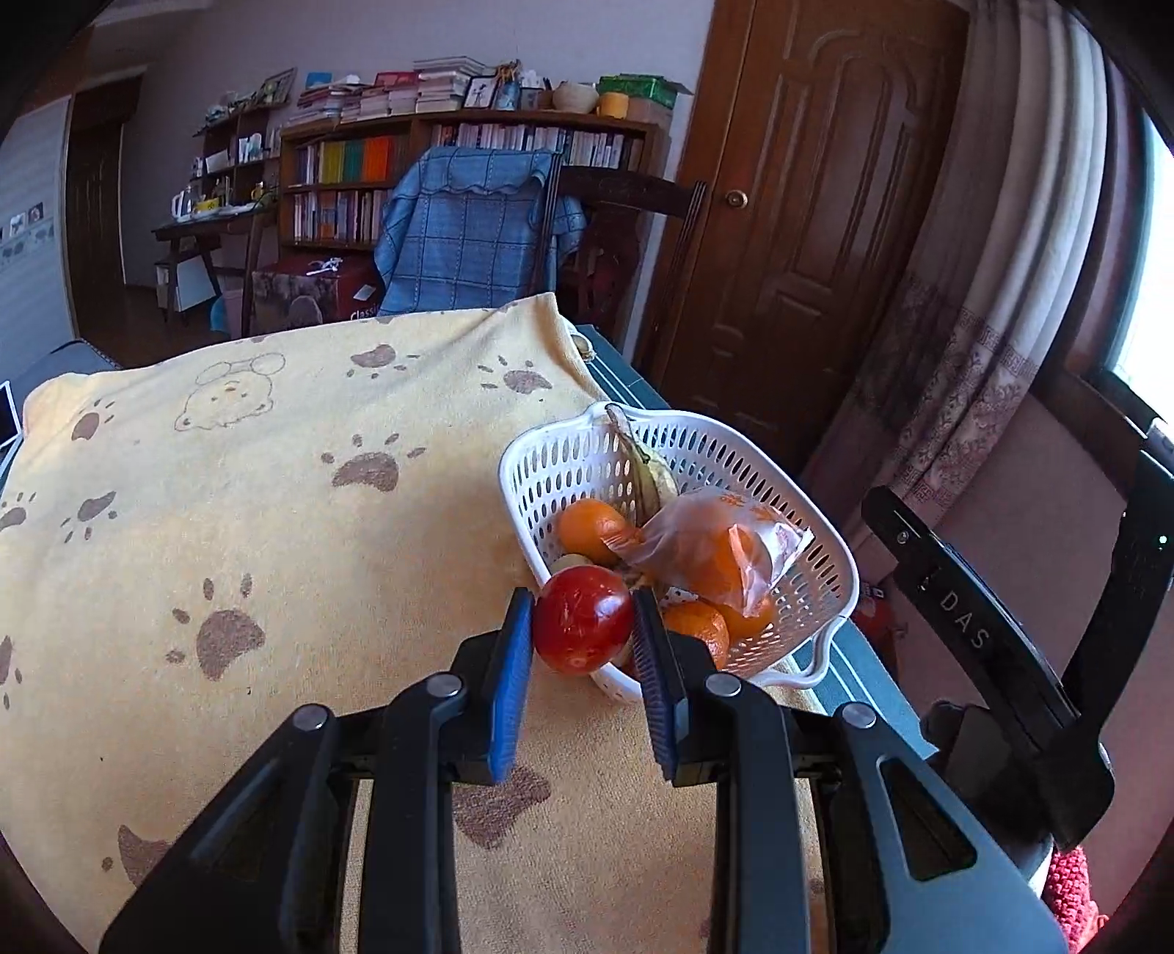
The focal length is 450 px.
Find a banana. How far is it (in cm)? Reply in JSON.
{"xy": [654, 485], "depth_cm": 26.5}
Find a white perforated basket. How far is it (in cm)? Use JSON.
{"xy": [552, 465], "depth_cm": 25.2}
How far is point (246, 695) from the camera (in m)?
0.158
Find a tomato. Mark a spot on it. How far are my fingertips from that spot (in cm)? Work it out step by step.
Where the fingertips would meet: at (582, 601), depth ≈ 13.1 cm
Tomato: at (585, 614), depth ≈ 11.3 cm
Forward = object depth - fingertip depth = 11.3 - 13.1 = -1.8 cm
Right of the fingertips ≈ 0.1 cm
Down from the fingertips ≈ -0.1 cm
Straight-line distance = √(forward² + right² + down²) = √((-1.8)² + 0.1² + (-0.1)²) = 1.8 cm
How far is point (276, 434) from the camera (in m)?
0.285
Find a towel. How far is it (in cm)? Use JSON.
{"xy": [246, 531], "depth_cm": 22.1}
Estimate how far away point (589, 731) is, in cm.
19.2
